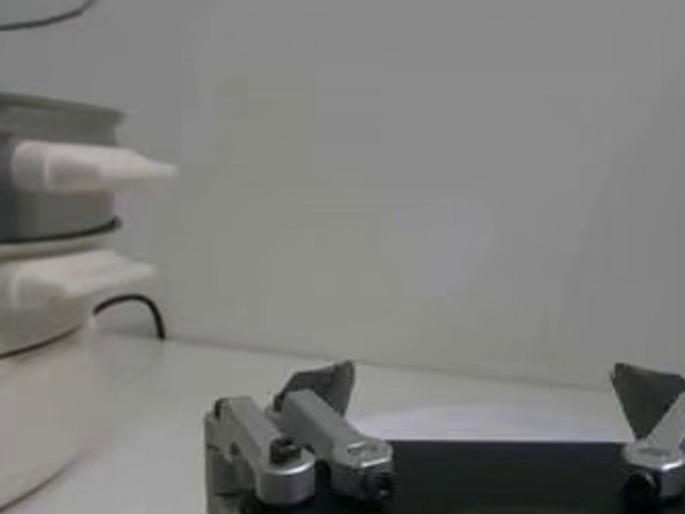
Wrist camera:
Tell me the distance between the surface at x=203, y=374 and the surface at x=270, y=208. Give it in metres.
I get 0.172 m.
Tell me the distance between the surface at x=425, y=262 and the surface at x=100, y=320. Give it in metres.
I get 0.344 m.
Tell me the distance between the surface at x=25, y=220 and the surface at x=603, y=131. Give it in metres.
I get 0.490 m.
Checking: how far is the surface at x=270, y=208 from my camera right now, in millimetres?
702 mm.
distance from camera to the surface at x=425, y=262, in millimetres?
Depth: 675 mm.
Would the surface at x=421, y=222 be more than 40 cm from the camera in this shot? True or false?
true
